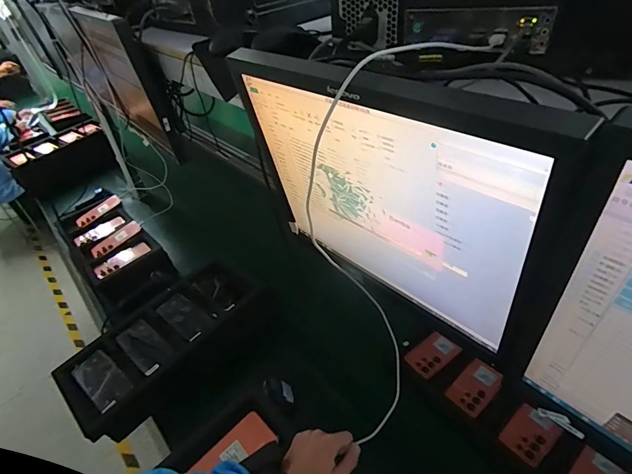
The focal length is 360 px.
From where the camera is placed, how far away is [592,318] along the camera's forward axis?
0.273 m

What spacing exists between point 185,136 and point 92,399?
0.612 meters

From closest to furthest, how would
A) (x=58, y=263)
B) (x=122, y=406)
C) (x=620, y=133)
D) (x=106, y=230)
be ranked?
(x=620, y=133) → (x=122, y=406) → (x=106, y=230) → (x=58, y=263)

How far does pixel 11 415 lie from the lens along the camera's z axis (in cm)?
161.1

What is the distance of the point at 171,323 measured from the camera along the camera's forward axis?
898 millimetres

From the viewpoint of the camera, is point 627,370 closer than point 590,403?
Yes

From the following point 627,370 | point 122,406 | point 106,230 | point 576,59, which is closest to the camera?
point 627,370

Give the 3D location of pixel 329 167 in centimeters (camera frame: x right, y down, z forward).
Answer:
(1.6, -8.0, 41.8)

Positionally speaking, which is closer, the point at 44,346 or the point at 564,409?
the point at 564,409

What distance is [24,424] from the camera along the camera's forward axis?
1.639m

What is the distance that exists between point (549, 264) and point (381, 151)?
6.40 inches

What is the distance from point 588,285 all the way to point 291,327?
30.36 inches

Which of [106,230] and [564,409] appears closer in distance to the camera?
[564,409]

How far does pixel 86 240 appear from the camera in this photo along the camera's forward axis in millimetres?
1270

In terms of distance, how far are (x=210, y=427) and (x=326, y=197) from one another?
0.433m

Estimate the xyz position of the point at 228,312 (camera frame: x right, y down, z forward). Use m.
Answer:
(-0.220, 0.190, 0.916)

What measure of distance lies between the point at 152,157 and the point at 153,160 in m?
0.014

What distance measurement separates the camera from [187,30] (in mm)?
816

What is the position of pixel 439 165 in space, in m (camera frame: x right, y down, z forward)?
(0.098, -0.057, 0.290)

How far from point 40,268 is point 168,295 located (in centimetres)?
189.9

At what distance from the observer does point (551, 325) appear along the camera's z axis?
12.10 inches

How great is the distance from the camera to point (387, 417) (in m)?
0.570

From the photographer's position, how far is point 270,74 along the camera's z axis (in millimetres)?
383
